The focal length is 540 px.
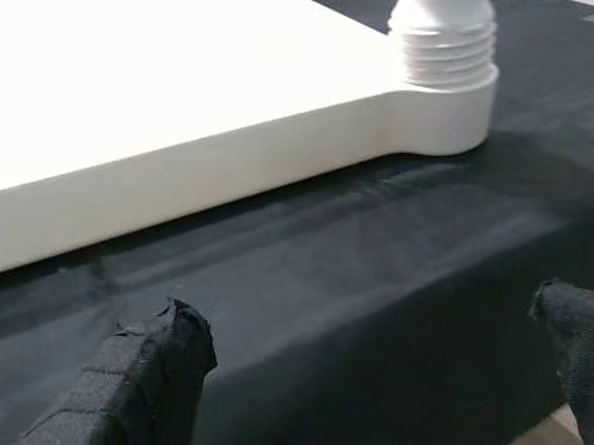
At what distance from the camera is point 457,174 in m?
0.262

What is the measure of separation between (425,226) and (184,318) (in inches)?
6.15

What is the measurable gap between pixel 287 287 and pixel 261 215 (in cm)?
5.1

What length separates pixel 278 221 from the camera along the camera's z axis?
9.59 inches

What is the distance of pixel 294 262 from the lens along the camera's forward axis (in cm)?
22.0

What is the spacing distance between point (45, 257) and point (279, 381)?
0.385 feet

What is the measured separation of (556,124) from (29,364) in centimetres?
28.0

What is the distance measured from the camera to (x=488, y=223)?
8.96 inches

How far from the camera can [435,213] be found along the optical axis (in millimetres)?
238

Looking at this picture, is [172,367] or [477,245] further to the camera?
[477,245]

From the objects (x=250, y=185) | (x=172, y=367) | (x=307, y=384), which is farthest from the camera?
(x=250, y=185)

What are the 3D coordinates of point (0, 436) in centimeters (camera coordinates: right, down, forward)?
(-9.0, 6.6, 16.9)

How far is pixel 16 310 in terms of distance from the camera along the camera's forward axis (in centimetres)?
21.2

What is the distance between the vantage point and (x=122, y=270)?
22.4 cm

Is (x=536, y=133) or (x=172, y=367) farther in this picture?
(x=536, y=133)

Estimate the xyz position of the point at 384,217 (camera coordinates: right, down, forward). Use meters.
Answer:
(0.039, -0.002, 0.239)

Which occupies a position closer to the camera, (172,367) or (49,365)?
(172,367)

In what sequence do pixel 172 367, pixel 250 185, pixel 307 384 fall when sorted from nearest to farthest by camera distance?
1. pixel 172 367
2. pixel 307 384
3. pixel 250 185

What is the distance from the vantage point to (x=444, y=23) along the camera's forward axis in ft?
0.794

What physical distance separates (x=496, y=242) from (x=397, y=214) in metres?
0.045

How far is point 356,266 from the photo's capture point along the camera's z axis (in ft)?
0.701

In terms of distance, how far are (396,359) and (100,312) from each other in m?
0.112

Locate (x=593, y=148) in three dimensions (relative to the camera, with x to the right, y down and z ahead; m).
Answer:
(0.155, -0.039, 0.271)
